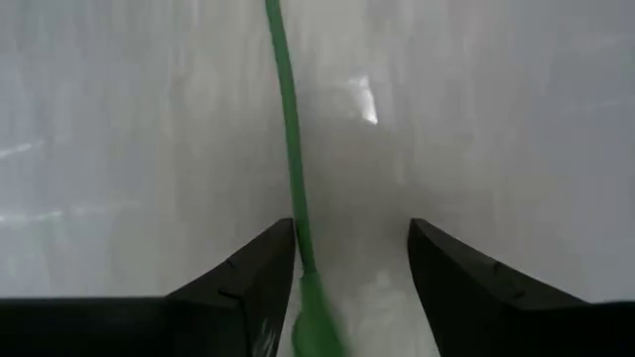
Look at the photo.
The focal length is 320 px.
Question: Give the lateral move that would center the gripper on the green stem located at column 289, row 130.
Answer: left 0.8 in

